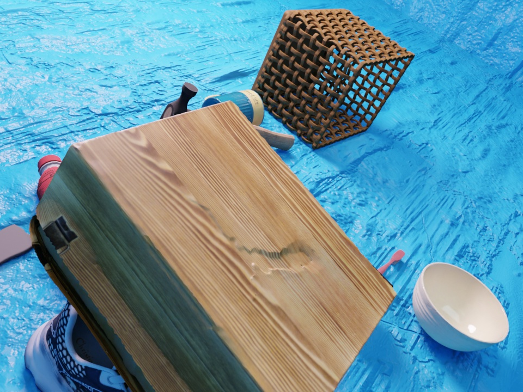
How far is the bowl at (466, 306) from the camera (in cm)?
80.0
